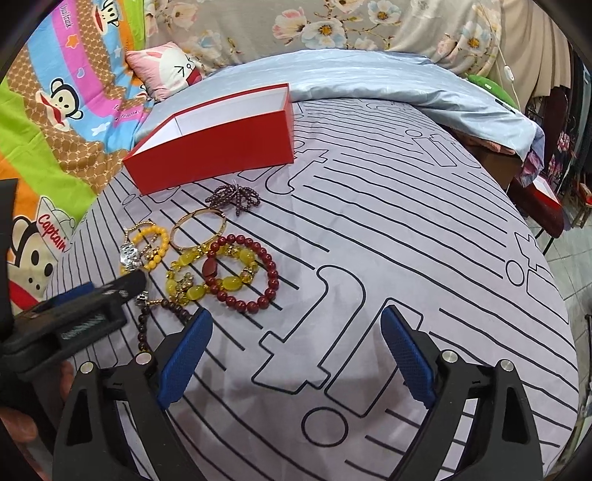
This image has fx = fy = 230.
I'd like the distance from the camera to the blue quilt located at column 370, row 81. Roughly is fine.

0.41m

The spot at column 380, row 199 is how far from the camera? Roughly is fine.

0.20m

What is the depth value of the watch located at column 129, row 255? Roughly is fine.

0.19m

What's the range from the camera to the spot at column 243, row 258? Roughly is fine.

0.17m

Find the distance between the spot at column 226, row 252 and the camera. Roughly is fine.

0.18m

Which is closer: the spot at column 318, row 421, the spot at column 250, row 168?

the spot at column 318, row 421

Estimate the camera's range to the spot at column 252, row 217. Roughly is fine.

0.21m

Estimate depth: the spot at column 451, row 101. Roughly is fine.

0.35m

